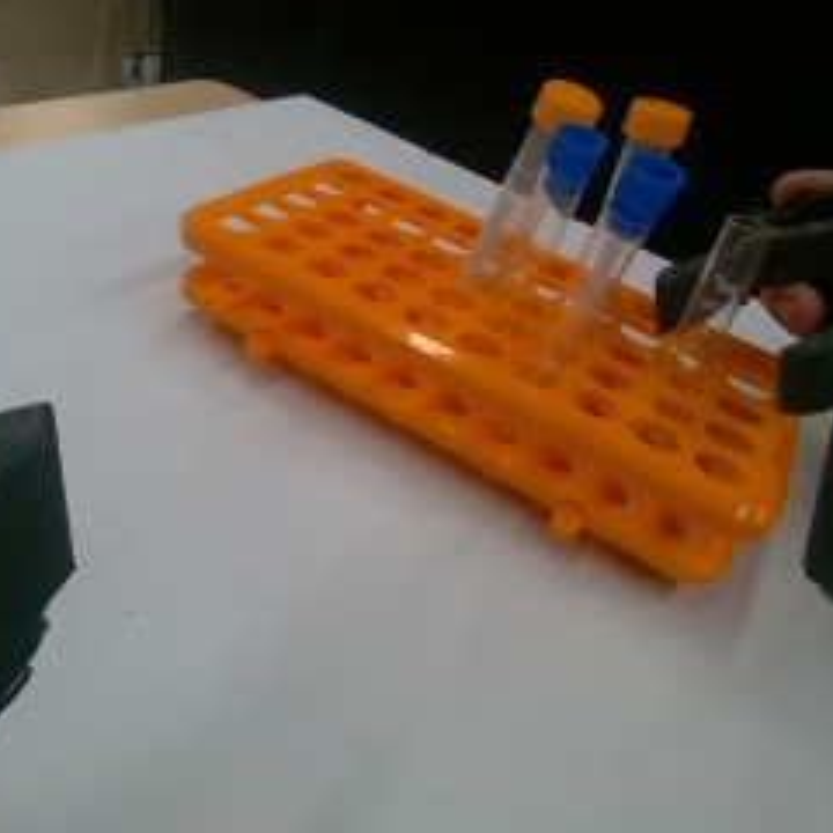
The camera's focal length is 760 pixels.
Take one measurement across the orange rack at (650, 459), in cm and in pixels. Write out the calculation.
Real size ≈ 23.8 cm
Edge pixels: (186, 222), (783, 502)
Size in pixels = sqrt((783 - 186)^2 + (502 - 222)^2) = 659 px
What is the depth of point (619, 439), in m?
0.245
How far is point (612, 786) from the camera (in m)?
0.205
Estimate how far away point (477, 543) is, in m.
0.265
